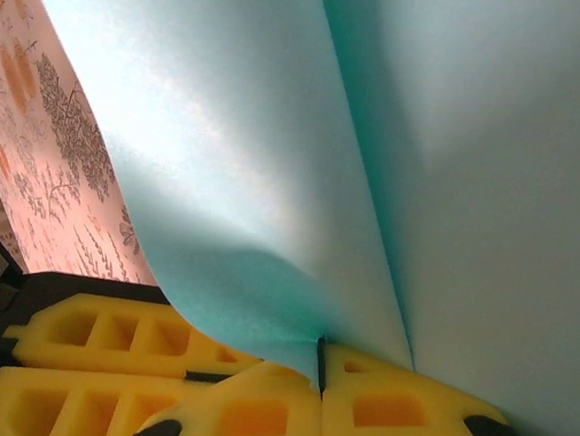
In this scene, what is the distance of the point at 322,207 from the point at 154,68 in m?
0.033

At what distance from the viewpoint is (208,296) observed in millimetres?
86

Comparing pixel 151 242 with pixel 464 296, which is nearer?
pixel 464 296

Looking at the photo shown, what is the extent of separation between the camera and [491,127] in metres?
0.051

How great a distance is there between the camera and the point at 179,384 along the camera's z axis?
0.107 m

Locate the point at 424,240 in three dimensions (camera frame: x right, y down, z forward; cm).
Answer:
(2.0, 0.3, 6.5)

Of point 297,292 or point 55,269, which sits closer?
point 297,292

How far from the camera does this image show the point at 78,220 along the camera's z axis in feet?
0.825

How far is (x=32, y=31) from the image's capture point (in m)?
0.196

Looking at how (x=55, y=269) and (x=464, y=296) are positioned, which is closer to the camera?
(x=464, y=296)

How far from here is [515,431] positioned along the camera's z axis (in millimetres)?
64

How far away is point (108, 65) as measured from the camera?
68mm

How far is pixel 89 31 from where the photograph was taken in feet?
0.217

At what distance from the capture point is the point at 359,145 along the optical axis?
0.225 feet

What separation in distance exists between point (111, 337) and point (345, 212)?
79 mm

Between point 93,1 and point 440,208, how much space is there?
58 millimetres

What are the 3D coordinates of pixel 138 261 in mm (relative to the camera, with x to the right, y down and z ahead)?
(-61, 17, 185)

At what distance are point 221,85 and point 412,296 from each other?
0.143 ft

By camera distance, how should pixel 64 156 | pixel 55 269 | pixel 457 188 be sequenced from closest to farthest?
pixel 457 188 → pixel 64 156 → pixel 55 269

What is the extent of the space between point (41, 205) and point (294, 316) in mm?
312

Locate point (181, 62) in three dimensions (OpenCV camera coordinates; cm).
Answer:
(-1.6, -2.3, 6.5)

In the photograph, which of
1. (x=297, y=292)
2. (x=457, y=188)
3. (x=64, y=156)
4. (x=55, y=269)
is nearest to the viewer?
(x=457, y=188)
